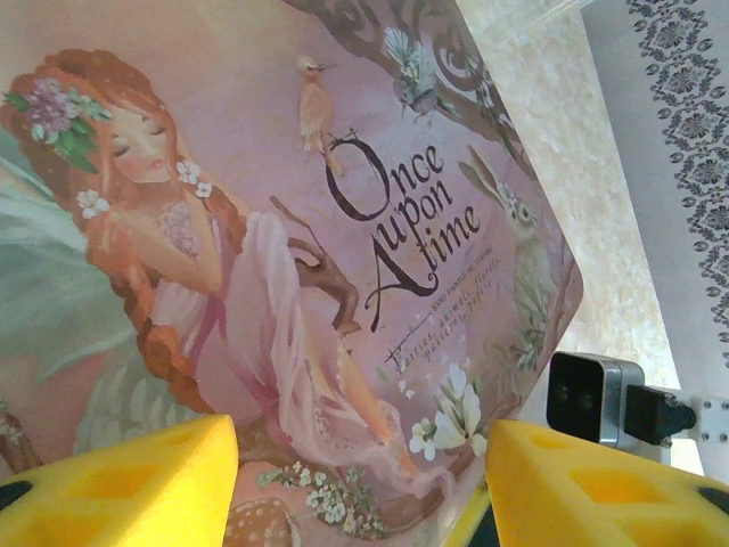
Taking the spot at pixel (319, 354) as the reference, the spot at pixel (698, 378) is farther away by 46.9 cm.
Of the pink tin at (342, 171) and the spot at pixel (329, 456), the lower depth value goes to the spot at pixel (329, 456).
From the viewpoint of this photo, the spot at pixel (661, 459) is 19.3 cm away.
